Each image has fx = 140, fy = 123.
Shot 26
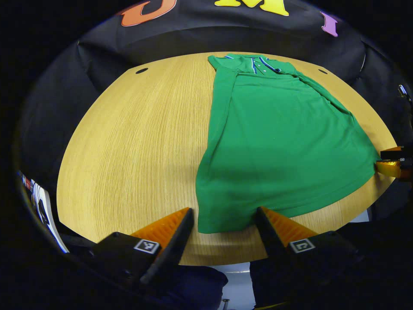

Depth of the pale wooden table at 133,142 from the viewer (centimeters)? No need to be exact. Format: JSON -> {"answer_cm": 20}
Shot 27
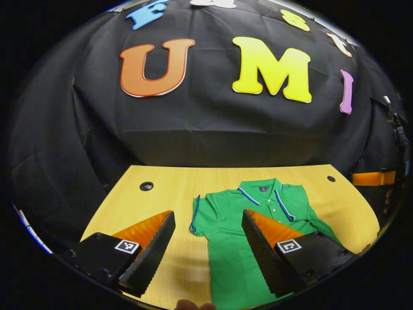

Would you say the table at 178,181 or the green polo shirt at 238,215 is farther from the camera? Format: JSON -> {"answer": "table"}
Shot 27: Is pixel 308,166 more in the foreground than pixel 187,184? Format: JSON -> {"answer": false}
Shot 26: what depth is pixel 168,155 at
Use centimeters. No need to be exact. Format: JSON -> {"answer_cm": 18}
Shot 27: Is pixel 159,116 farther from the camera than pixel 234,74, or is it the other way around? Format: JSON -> {"answer": "pixel 159,116"}
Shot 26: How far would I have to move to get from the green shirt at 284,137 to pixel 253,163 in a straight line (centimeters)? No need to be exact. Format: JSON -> {"answer_cm": 7}
